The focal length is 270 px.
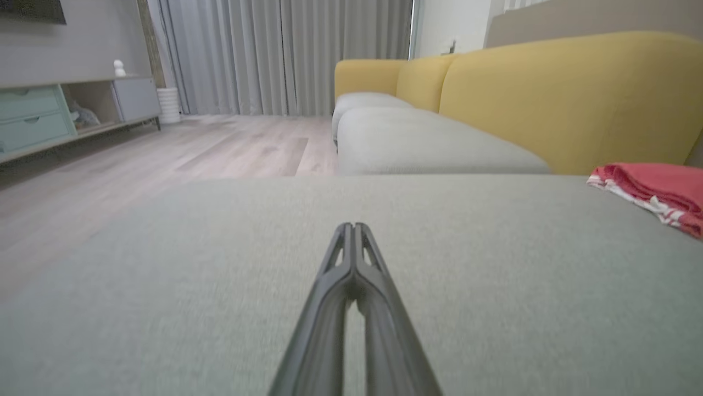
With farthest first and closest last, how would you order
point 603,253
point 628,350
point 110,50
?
1. point 110,50
2. point 603,253
3. point 628,350

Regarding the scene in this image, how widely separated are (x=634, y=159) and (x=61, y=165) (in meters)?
2.708

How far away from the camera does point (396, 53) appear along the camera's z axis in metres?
3.338

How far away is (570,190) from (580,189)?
27mm

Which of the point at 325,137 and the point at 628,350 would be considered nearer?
the point at 628,350

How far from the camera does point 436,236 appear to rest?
0.289 meters

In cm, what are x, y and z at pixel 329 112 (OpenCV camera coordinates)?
(-29.4, -129.8, 357.0)

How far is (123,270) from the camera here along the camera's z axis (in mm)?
248

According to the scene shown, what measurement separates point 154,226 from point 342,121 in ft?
3.883

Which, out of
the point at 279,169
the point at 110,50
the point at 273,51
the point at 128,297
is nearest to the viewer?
the point at 128,297

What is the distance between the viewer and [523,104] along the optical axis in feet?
2.911

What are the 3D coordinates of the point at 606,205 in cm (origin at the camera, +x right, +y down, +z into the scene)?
(35.8, -0.5, 36.2)

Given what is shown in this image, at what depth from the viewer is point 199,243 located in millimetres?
282

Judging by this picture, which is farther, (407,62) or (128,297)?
(407,62)

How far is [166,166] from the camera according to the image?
1.617 m

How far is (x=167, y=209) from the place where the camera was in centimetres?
36.4

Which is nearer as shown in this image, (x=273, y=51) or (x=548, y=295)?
(x=548, y=295)

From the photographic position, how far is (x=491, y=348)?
0.183m

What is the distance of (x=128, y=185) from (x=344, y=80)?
221.0 centimetres

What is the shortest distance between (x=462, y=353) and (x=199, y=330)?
186 mm

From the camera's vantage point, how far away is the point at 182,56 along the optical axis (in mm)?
3164

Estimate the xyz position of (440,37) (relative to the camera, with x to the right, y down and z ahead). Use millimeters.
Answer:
(797, -1537, 2353)

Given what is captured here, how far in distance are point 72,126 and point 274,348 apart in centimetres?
230.9
